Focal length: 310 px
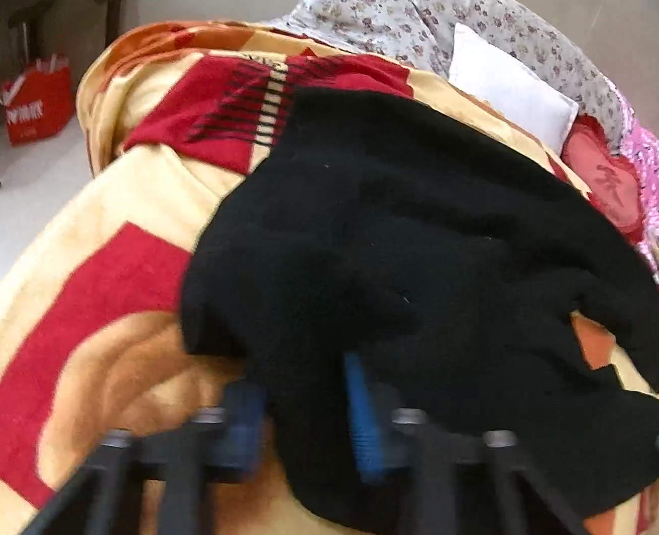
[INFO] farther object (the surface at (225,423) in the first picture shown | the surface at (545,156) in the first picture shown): The surface at (545,156) in the first picture shown
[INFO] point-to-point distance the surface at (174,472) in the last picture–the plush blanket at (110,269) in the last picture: 4.5 inches
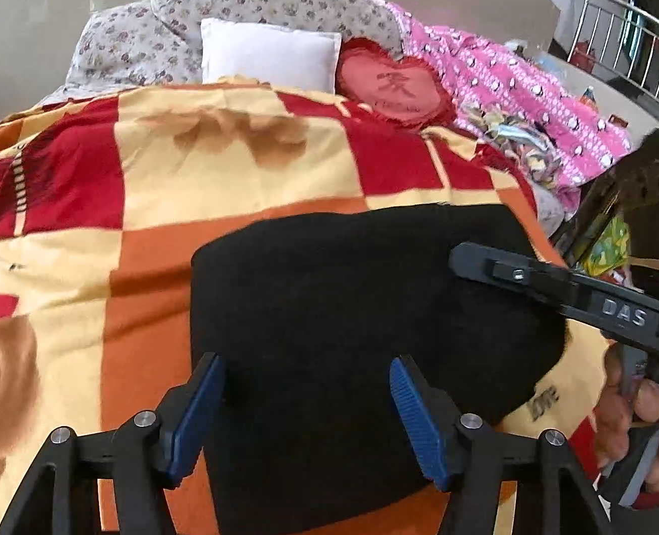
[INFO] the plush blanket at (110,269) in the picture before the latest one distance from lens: 5.0 inches
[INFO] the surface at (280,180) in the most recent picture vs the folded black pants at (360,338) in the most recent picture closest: The folded black pants at (360,338) in the most recent picture
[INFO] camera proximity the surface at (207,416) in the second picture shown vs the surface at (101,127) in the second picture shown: The surface at (207,416) in the second picture shown
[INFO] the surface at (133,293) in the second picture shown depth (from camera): 7.2 inches
